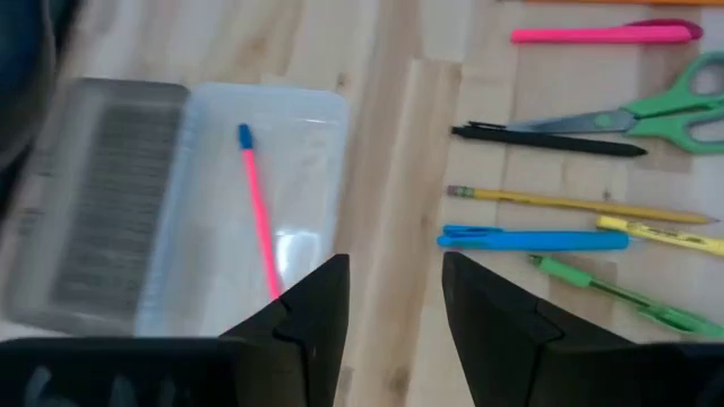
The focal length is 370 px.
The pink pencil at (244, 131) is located 24.9 centimetres from the end effector's fingertips.
